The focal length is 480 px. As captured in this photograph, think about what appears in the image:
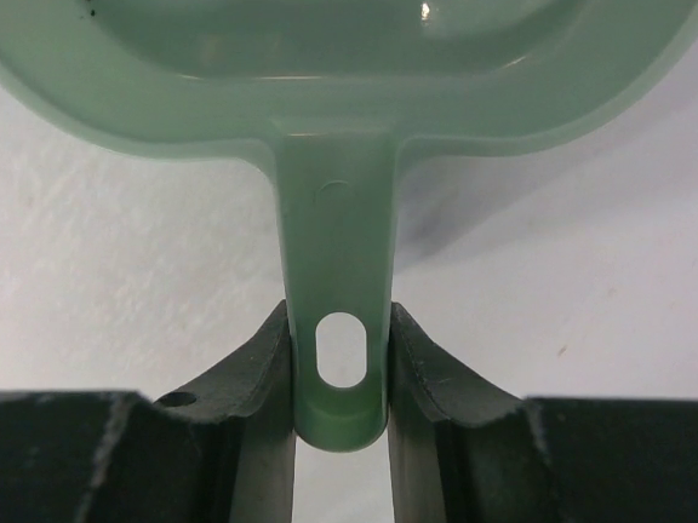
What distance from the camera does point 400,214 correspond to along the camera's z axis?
0.147 m

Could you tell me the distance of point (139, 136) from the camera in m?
0.101

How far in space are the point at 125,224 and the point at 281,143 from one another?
0.074 meters

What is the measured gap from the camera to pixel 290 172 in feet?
0.341

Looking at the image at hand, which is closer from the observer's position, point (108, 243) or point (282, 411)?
point (282, 411)

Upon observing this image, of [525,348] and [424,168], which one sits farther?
[525,348]

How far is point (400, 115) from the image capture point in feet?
0.353

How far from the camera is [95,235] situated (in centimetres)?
15.0

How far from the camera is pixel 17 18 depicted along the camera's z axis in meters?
0.095

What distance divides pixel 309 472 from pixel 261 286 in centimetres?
13.3

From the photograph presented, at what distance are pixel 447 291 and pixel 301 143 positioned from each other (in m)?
0.087

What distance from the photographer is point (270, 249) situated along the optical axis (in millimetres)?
155

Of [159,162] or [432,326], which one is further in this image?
[432,326]

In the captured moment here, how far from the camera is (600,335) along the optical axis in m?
0.183

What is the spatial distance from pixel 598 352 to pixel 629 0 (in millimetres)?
133

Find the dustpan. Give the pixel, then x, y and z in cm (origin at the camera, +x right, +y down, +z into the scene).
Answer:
[343, 38], at (-0.1, -5.3, 11.2)

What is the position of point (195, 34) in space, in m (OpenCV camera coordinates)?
(-0.036, -0.054, 0.111)

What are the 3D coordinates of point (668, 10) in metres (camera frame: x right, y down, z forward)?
(0.067, -0.052, 0.098)
